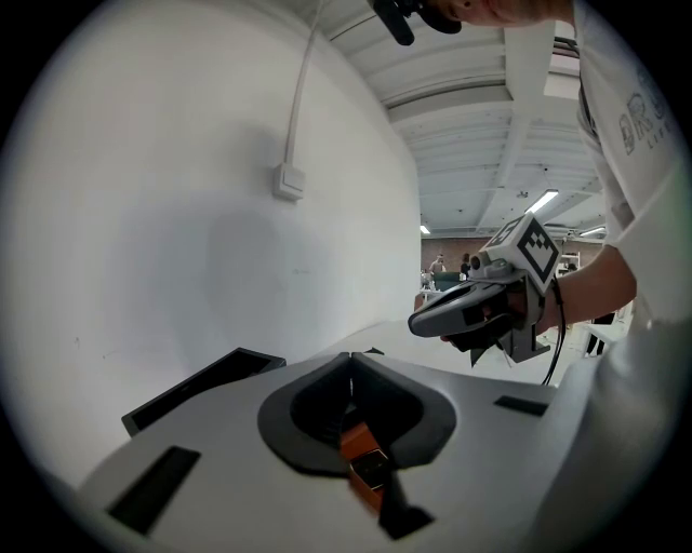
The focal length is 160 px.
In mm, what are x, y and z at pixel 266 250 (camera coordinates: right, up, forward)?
(-204, 61, 399)

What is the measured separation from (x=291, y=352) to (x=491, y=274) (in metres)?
0.524

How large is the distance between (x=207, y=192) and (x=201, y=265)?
0.157m

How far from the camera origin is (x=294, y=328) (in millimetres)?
479

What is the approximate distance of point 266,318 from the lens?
40.4 centimetres

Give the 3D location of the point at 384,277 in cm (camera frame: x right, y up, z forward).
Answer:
(25.0, -2.2, 101.8)

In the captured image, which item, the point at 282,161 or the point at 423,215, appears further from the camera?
the point at 423,215

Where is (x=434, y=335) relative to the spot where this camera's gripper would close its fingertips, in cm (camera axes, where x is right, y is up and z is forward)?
(7.5, -0.4, 2.5)

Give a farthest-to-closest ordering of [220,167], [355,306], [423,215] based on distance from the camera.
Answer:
[423,215] > [355,306] > [220,167]

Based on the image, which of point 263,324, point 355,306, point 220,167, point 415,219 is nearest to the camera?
point 220,167

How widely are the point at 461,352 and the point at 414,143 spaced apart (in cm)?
211.8

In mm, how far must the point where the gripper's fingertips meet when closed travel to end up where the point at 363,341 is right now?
609

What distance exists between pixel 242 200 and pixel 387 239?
88.6 centimetres

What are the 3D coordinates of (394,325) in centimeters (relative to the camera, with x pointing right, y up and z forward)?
(27.6, -29.4, 87.5)

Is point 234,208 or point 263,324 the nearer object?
point 234,208

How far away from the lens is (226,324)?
12.51 inches

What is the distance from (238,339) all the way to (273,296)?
0.142 meters

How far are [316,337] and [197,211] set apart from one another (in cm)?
50.8

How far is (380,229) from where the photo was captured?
94.9 centimetres

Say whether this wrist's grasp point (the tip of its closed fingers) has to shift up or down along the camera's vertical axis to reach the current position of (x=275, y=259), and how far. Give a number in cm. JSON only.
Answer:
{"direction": "up", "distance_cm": 9.1}

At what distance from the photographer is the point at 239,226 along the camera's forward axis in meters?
0.337

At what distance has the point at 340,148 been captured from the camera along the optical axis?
0.614m

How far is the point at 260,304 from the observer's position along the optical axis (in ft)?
1.276

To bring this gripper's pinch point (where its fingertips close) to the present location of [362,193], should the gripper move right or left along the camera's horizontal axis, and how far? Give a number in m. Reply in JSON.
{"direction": "right", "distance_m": 0.082}

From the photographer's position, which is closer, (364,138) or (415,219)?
(364,138)

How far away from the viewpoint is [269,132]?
36.0 centimetres

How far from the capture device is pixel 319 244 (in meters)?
0.555
